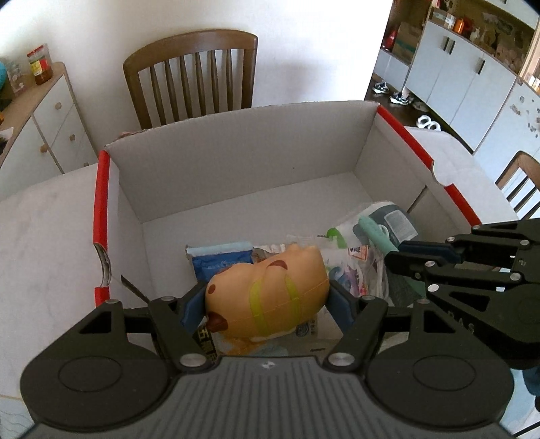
The orange toy: how long? Reply in plain English. Answer: It comes to about 6.6 cm.
How wide is the orange toy, so I know how far to open the claw? Reply in plain English. Answer: Approximately 3.9 cm.
Say the depth of the orange toy. Reply in plain English. Answer: The orange toy sits about 11.8 cm away.
